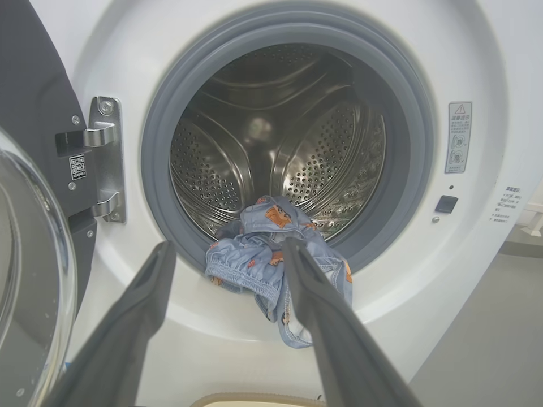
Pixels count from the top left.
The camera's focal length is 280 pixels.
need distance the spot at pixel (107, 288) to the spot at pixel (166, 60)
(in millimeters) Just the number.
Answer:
275
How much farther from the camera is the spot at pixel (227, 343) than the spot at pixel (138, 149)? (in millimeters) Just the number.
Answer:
110
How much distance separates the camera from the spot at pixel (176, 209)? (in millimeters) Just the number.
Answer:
335
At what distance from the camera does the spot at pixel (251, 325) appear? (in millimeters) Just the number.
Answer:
403
